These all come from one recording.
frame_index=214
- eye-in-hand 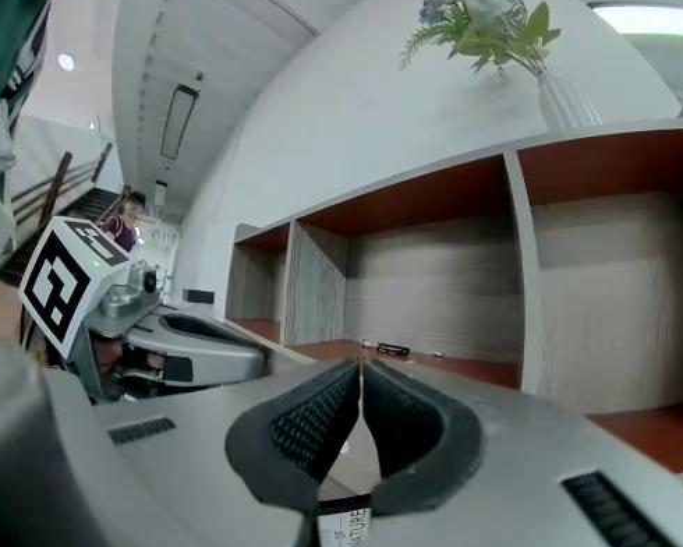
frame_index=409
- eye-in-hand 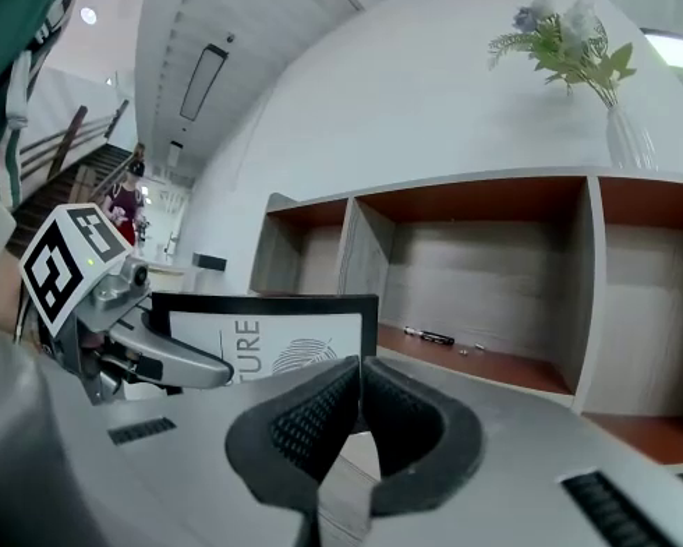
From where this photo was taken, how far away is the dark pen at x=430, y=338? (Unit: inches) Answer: About 13.7 inches
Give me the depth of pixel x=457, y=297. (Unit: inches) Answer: About 13.1 inches
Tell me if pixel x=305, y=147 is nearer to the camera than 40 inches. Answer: Yep
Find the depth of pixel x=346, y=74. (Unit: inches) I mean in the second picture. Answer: About 27.6 inches
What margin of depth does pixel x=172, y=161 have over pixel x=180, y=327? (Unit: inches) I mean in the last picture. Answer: About 103.4 inches
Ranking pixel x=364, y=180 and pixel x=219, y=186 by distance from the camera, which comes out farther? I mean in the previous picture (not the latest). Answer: Pixel x=219, y=186
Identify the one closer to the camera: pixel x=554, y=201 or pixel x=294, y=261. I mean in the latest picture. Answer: Pixel x=554, y=201
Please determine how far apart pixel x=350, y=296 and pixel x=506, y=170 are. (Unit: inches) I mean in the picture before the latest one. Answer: About 13.8 inches
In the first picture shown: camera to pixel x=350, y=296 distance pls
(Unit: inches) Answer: About 17.3 inches
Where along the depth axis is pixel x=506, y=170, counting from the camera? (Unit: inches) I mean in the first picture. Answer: About 6.0 inches
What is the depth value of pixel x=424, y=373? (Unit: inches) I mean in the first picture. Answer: About 3.4 inches
